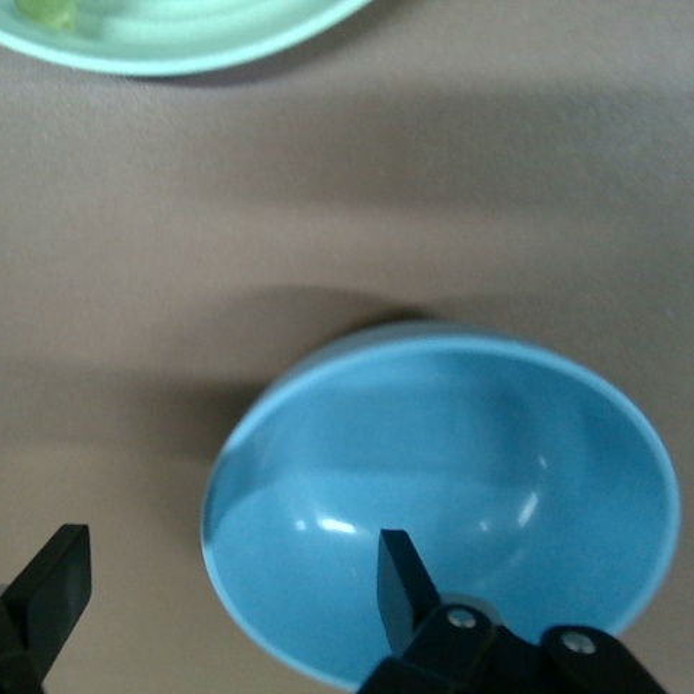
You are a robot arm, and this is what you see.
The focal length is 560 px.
<question>how much further does the gripper need to advance to be level with the blue bowl located at (527, 477)</question>
<answer>Around 3.9 cm forward.</answer>
<question>lateral offset of the green bowl located at (122, 36) from the gripper fingers?</question>
<answer>About 2.9 cm left.</answer>
<question>The blue bowl located at (527, 477), left of the hand or right of it?</question>
<answer>Right.</answer>
<question>Compute the depth of the green bowl located at (122, 36) in camera coordinates.</question>
<answer>About 14.9 cm from the camera.</answer>
<question>Find the gripper-frame vertical offset from the pointing axis to the green bowl located at (122, 36).</question>
<answer>Approximately 14.8 cm up.</answer>
